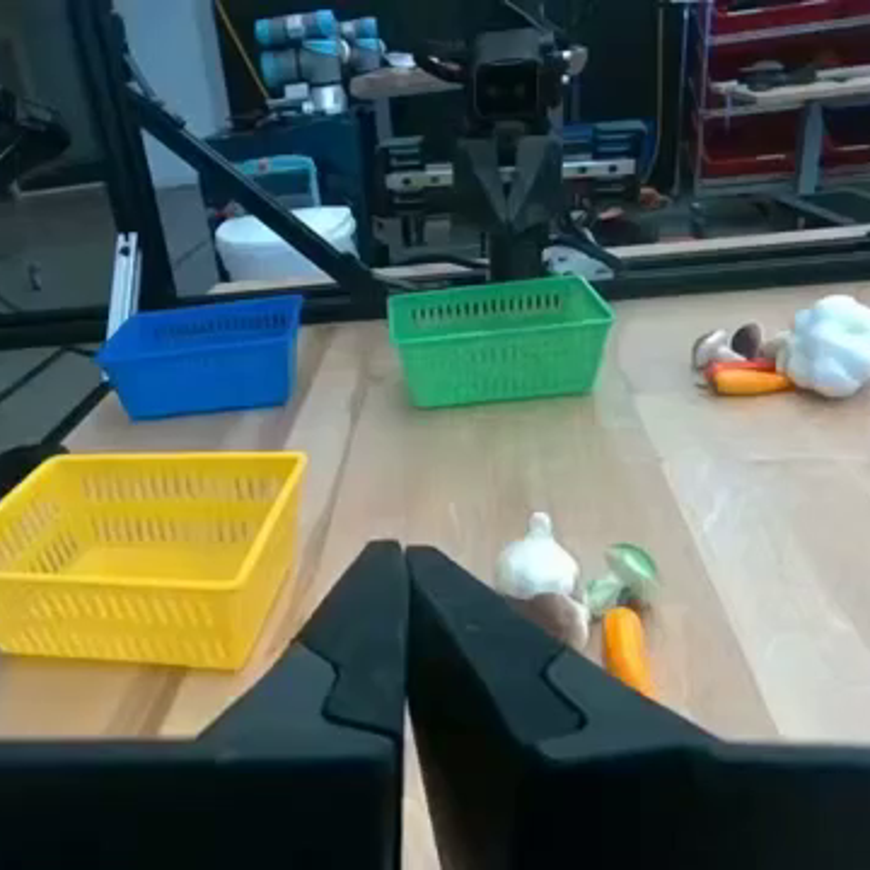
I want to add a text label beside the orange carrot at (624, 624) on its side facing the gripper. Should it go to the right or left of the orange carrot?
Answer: left
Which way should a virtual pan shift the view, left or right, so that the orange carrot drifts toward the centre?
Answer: right
